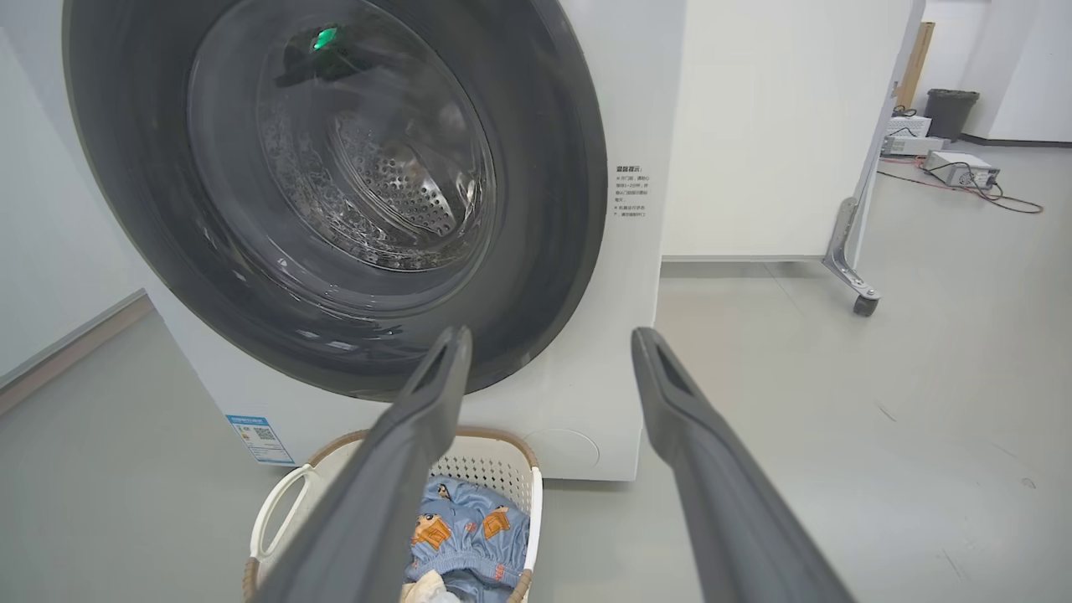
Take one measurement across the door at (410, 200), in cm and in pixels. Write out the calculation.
Real size ≈ 38.9 cm
Edges: (107, 200), (606, 200)
Size in pixels = 606 - 107 = 499 px
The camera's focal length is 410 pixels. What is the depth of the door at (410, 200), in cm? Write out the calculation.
Depth = focal length × real size / size in pixels = 410 × 38.9 / 499 = 32.0 cm
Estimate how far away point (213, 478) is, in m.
0.69
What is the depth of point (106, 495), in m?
0.67
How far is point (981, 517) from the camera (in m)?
0.54
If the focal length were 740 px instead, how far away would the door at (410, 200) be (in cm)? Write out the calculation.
Depth = focal length × real size / size in pixels = 740 × 38.9 / 499 = 57.7 cm
